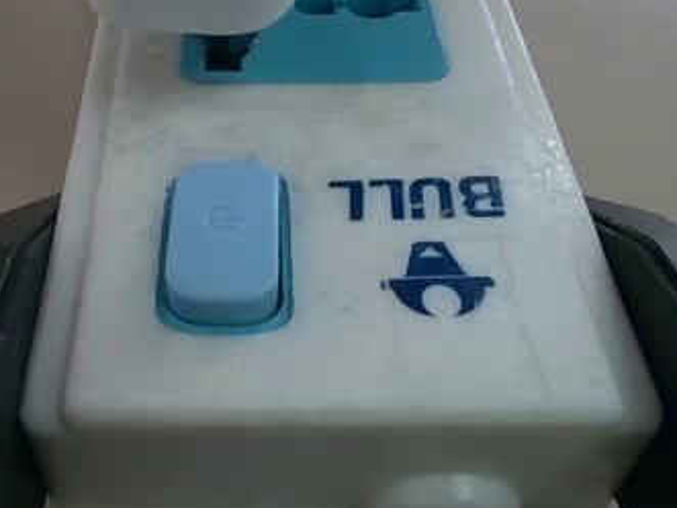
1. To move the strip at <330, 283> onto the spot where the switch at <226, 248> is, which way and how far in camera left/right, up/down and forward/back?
1.0 centimeters left, 0.3 centimeters up and 0.2 centimeters forward
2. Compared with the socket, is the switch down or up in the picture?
down
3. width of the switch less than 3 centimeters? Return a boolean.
true
